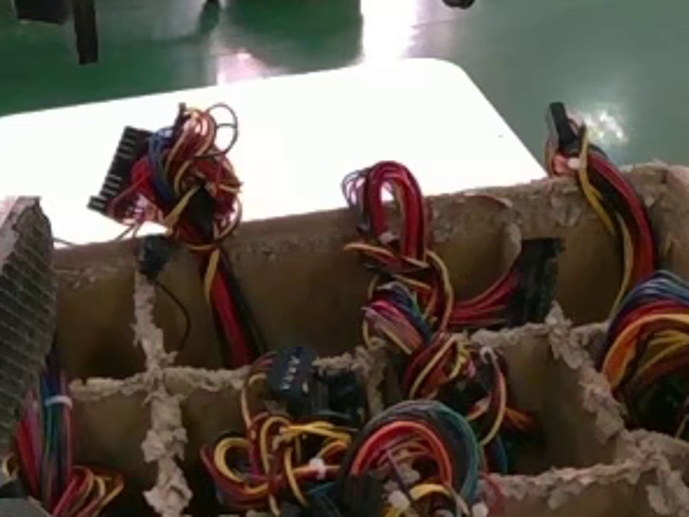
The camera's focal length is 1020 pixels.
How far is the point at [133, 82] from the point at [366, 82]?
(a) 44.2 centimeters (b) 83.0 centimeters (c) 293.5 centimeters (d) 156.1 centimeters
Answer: (d)
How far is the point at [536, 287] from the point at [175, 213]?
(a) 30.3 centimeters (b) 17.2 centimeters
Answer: (b)
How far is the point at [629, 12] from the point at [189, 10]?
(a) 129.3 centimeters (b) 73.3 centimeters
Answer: (a)
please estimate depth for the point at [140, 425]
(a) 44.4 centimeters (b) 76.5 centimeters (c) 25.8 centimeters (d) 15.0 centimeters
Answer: (a)
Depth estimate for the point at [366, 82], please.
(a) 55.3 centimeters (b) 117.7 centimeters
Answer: (b)
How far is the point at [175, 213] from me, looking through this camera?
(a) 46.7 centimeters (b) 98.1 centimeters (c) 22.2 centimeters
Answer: (a)
